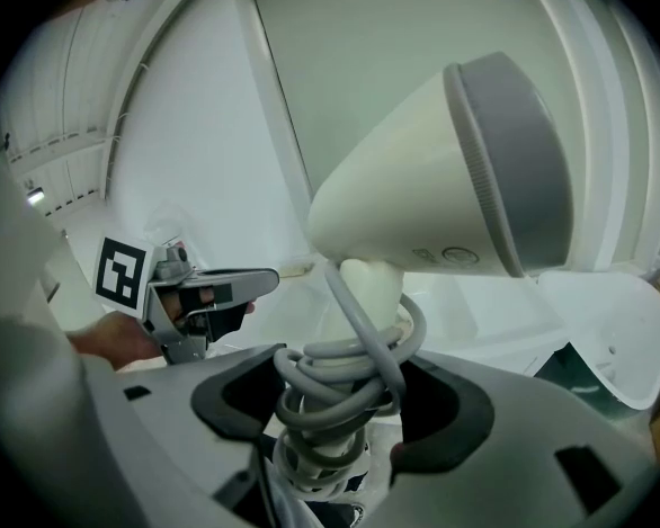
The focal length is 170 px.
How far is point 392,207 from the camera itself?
0.069 metres

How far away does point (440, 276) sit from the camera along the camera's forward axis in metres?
0.518

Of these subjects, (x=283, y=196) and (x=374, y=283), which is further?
(x=283, y=196)

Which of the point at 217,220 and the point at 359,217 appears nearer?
the point at 359,217

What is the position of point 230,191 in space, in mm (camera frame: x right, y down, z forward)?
(-513, -370, 775)

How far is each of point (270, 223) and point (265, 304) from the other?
15.45 inches

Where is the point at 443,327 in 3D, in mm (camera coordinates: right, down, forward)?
(333, 186, 421)

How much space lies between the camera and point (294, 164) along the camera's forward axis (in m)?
0.742

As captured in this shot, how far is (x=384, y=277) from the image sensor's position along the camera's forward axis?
0.092 meters

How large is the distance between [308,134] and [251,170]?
309 millimetres

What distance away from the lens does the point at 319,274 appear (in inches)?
28.08

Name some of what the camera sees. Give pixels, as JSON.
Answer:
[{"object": "cord", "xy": [341, 377]}]

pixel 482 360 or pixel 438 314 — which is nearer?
pixel 482 360

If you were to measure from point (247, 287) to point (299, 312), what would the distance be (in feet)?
1.412

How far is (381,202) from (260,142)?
2.603 feet

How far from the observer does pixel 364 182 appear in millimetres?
76

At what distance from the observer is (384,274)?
9.2 centimetres

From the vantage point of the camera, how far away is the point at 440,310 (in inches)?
18.41
